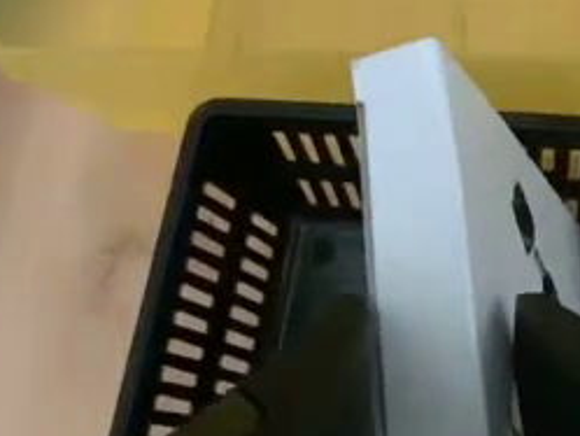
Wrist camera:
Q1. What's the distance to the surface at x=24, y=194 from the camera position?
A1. Roughly 27.7 cm

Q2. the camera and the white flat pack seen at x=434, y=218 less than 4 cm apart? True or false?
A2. False

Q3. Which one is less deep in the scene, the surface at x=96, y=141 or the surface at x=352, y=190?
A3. The surface at x=352, y=190

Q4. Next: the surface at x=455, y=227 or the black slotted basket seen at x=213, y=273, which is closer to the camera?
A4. The surface at x=455, y=227

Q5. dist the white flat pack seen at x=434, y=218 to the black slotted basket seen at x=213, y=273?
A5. Roughly 11.9 cm

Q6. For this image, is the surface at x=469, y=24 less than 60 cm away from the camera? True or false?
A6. True

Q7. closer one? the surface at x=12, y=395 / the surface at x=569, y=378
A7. The surface at x=569, y=378

